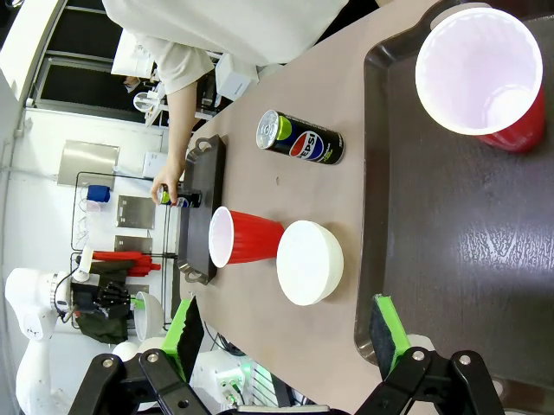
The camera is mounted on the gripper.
**Pixel (330, 392) and pixel (223, 165): which is further from the camera?**
pixel (223, 165)

**Find any tray and give the pixel.**
(467, 252)

**Range to the can at pixel (301, 139)?**
38.2 centimeters

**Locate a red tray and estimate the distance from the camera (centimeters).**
This photo doesn't show any red tray.

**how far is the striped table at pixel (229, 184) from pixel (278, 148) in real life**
I don't see a striped table.

**Taking depth into account, what's the distance between the cup at pixel (480, 74) and pixel (320, 146)?**
22.4 centimeters

